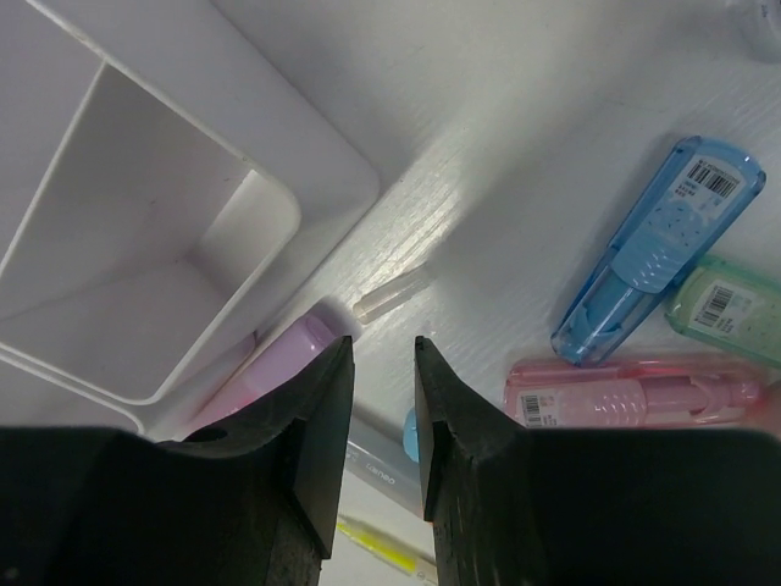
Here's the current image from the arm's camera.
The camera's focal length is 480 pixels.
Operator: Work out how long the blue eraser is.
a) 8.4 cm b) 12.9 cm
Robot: a) 8.4 cm
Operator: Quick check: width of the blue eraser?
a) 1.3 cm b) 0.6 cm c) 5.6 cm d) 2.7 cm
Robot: d) 2.7 cm
